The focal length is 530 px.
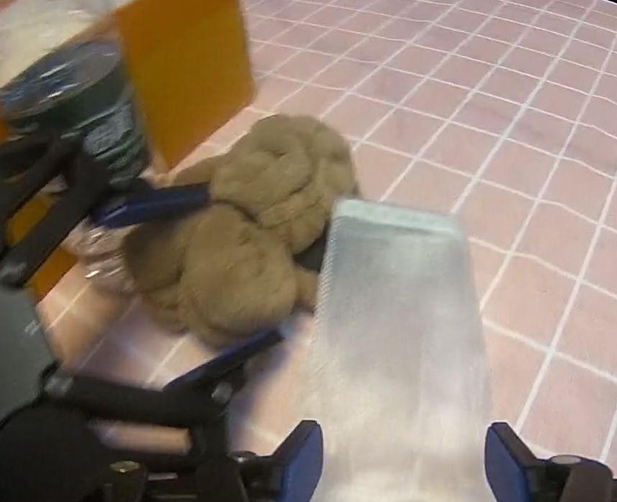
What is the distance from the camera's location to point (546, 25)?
0.433 metres

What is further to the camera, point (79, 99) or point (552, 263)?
point (552, 263)

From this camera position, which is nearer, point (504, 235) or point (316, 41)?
point (504, 235)

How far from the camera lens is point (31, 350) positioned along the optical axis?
0.150 m

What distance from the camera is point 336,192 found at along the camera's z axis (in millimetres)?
261

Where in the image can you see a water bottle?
(49, 36)

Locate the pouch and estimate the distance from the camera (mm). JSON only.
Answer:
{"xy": [400, 339], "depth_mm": 219}

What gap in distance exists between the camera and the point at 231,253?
22.0 cm

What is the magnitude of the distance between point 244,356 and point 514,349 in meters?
0.117

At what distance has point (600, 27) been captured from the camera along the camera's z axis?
43.0 cm

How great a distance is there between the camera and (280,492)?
93 millimetres

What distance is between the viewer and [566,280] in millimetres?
245

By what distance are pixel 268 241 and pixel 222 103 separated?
0.545ft

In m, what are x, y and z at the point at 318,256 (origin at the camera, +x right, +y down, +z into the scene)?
(0.004, 0.003, 0.248)

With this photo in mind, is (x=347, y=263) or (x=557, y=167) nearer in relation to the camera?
(x=347, y=263)

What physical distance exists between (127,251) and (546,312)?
195 mm

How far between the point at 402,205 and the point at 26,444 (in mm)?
223

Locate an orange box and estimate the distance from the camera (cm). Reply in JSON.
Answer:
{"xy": [184, 44], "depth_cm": 30.7}

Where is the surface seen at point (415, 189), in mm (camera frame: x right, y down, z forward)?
(60, -35, 300)

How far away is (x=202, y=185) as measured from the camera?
237mm
